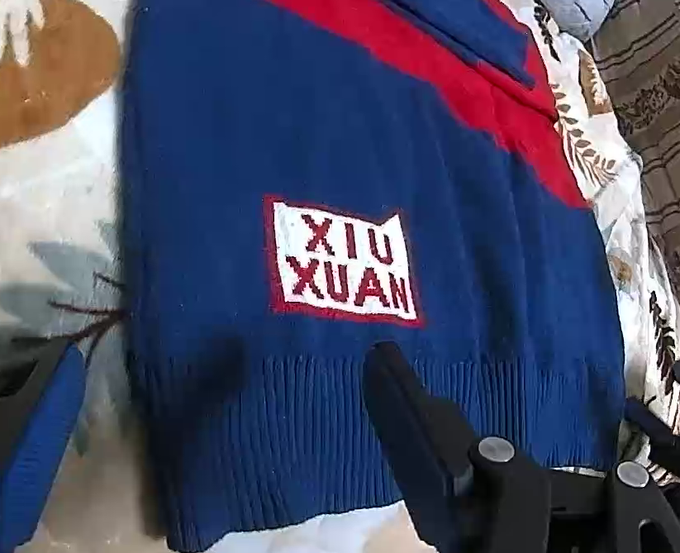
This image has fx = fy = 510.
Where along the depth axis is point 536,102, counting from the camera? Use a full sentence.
In this image, the depth of point 536,102 is roughly 0.437 m.
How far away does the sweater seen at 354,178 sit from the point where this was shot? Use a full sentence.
The camera sees the sweater seen at 354,178 at a depth of 0.218 m.
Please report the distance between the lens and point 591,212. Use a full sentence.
Point 591,212 appears at a camera distance of 0.417 m.
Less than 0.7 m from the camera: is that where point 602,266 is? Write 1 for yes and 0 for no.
1
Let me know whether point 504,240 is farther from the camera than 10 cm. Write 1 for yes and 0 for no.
1
